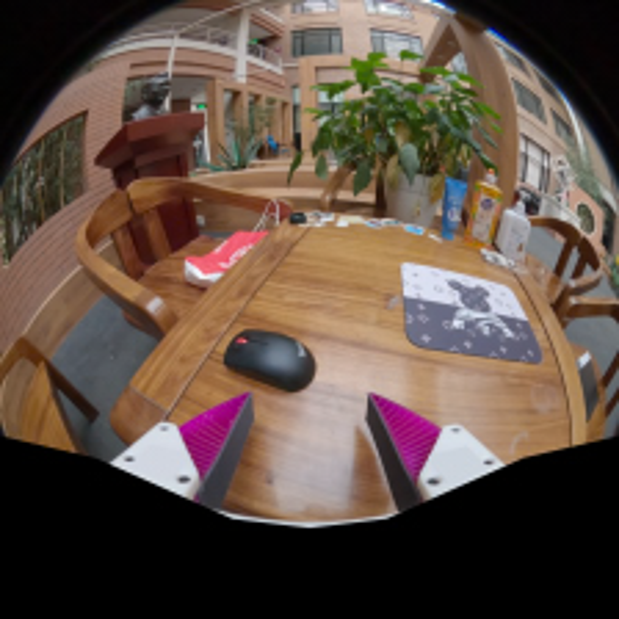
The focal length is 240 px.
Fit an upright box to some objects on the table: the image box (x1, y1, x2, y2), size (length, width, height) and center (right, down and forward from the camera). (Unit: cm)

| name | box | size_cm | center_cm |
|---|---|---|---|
| black computer mouse | [224, 329, 315, 392] | [9.3, 4.9, 2.7] | [-4.1, 5.3, 24.4] |

